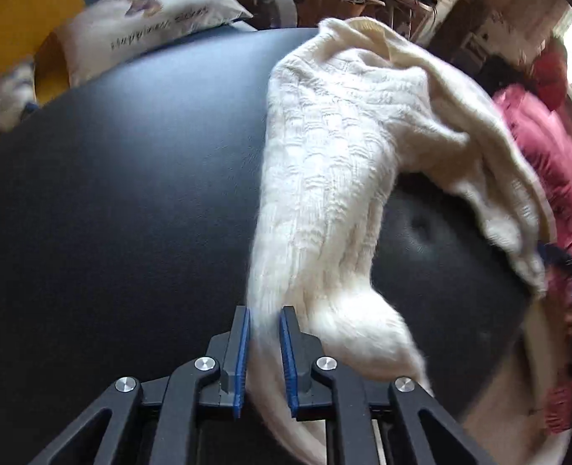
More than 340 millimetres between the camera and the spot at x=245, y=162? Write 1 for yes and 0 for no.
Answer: 0
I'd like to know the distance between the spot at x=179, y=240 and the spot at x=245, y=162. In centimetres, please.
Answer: Roughly 8.1 centimetres.
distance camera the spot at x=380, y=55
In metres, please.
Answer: Roughly 0.240 metres.
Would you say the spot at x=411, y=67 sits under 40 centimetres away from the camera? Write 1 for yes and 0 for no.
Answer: 1
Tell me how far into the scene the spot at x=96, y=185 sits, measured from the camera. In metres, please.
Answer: Roughly 0.166 metres.
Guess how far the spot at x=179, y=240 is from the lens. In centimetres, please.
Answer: Roughly 16.9 centimetres.
